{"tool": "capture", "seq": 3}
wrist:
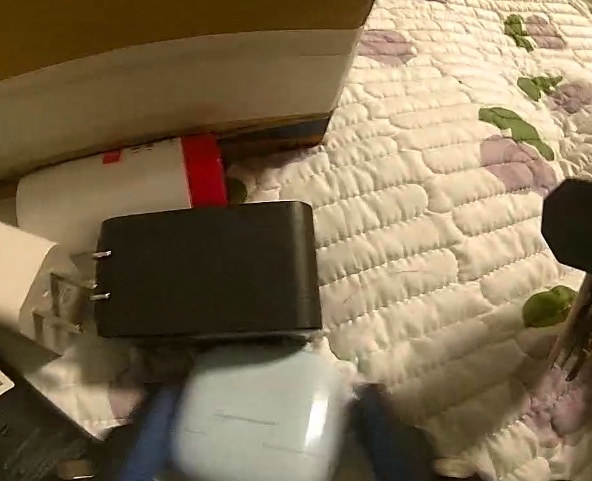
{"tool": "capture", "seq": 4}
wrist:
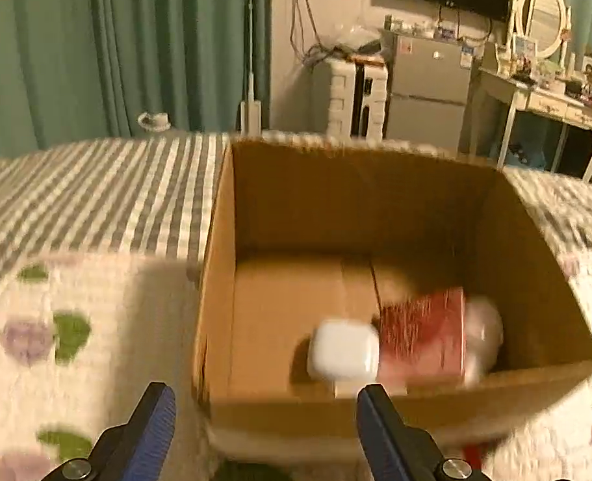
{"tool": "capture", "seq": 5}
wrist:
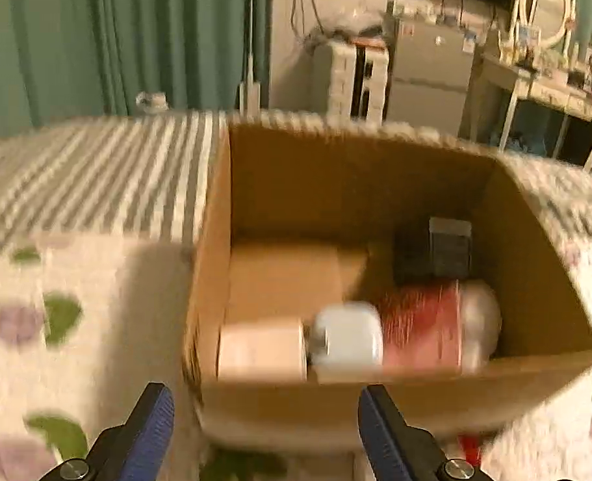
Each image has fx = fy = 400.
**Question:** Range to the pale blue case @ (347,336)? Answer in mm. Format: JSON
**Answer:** {"answer_mm": 256}

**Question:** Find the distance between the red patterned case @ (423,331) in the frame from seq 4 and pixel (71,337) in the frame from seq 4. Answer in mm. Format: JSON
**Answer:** {"answer_mm": 254}

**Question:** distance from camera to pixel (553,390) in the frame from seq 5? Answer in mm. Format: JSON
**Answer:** {"answer_mm": 174}

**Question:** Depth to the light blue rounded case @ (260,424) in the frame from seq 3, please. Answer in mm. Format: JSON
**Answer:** {"answer_mm": 91}

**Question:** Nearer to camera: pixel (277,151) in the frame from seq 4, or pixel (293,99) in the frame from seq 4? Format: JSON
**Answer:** {"answer": "pixel (277,151) in the frame from seq 4"}

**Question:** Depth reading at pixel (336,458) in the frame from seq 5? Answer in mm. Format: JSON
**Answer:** {"answer_mm": 220}

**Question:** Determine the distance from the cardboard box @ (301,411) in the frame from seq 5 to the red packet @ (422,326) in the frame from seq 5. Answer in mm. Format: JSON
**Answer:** {"answer_mm": 137}

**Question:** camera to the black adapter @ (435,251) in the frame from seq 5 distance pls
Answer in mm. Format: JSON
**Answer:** {"answer_mm": 270}

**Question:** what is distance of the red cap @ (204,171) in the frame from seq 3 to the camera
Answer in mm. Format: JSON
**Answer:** {"answer_mm": 131}

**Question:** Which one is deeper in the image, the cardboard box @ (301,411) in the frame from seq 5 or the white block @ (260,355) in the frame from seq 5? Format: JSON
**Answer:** {"answer": "white block"}

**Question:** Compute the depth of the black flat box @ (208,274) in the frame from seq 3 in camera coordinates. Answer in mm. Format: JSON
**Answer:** {"answer_mm": 107}

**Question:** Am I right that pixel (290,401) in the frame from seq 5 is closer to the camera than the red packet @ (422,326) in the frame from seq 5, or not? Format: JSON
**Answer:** {"answer": true}

